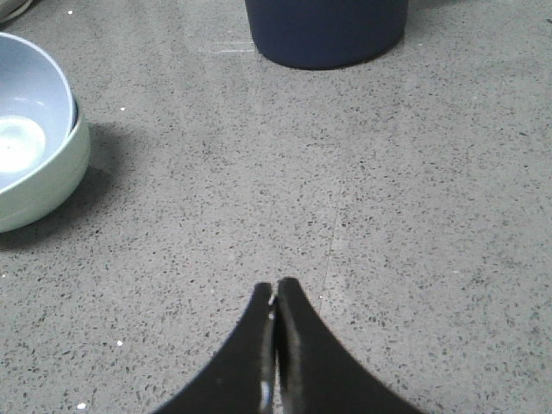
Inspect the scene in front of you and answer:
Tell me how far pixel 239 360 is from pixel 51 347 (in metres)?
0.216

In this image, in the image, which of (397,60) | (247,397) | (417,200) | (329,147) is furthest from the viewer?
(397,60)

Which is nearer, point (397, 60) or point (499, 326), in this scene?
point (499, 326)

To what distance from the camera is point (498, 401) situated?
0.641 ft

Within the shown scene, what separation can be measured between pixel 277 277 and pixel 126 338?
3.64 inches

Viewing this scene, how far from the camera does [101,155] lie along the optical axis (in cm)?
35.8

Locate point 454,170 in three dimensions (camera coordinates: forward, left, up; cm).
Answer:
(29.4, -12.5, 1.8)

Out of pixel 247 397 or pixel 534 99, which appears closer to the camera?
pixel 247 397

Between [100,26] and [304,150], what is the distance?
1.177 ft

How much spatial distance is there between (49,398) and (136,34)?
1.350 feet

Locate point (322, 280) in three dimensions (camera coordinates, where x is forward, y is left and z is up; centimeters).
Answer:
(25.0, -2.9, -4.9)

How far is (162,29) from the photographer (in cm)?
50.3

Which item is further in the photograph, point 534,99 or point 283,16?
point 283,16

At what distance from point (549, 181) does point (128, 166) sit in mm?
303

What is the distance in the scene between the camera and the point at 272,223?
284 mm

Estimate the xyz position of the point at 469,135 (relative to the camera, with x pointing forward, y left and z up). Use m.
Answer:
(0.315, -0.144, 0.045)

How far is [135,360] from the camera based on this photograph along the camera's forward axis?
0.763ft

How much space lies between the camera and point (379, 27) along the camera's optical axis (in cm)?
37.9

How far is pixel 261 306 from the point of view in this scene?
0.314 feet

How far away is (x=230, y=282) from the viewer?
0.846 ft

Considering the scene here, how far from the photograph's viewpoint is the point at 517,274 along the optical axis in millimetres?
236

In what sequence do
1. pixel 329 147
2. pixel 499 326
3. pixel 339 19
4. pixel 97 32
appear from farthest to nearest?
pixel 97 32 > pixel 339 19 > pixel 329 147 > pixel 499 326

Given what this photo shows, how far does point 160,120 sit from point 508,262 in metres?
0.292
